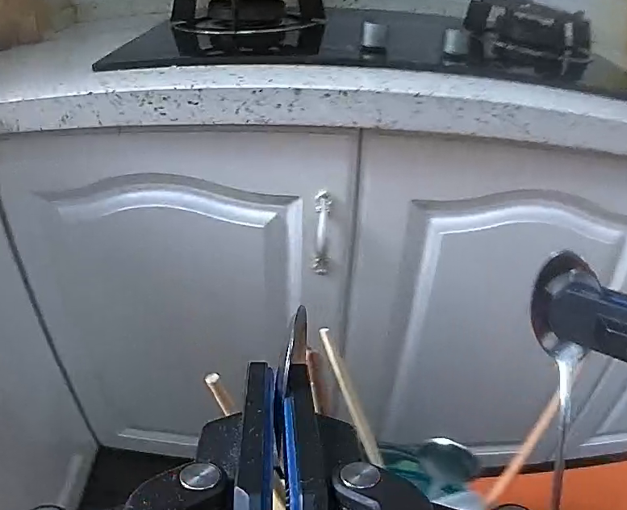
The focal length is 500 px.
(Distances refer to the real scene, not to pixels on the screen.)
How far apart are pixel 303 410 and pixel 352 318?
55.1 centimetres

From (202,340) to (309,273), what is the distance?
0.195 m

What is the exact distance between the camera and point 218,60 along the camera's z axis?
0.515 meters

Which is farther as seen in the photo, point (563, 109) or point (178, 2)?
point (178, 2)

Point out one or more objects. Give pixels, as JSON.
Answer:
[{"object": "metal spoon", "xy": [298, 336]}]

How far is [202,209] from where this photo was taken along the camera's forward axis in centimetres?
55.5

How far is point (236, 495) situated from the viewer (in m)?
0.077

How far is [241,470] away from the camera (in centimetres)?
8.2

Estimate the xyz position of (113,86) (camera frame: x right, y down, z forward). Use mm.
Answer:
(-201, -173, 457)

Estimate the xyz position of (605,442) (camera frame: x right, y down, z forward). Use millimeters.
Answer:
(604, 375, 838)

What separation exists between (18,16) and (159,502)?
926mm

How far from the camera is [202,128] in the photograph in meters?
0.492

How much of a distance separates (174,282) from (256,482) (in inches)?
22.24

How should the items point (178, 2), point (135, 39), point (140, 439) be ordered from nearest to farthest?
1. point (135, 39)
2. point (178, 2)
3. point (140, 439)

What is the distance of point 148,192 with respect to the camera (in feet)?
1.787

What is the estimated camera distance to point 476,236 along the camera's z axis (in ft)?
1.861

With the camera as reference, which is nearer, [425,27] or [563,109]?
[563,109]

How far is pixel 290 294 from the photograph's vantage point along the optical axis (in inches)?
24.53
